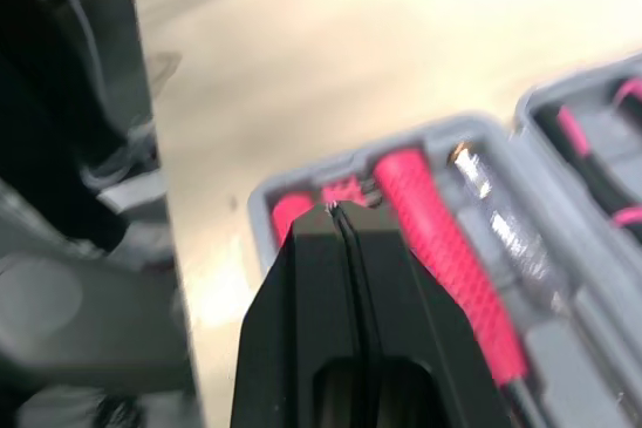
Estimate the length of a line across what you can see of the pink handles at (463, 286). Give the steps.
Actual size ≈ 9.9 cm
Opposite edges: (391, 154), (512, 377)
Size in the image = sqrt((512 - 391)^2 + (377 - 154)^2) = 254 px
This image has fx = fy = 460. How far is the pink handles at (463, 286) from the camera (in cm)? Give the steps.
Distance = focal length * actual size / size in the image = 460 * 9.9 / 254 = 17.9 cm
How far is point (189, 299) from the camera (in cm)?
21.3
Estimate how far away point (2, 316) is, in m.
0.285
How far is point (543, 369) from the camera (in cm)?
15.4
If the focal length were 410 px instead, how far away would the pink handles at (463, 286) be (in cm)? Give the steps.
Distance = focal length * actual size / size in the image = 410 * 9.9 / 254 = 16.0 cm
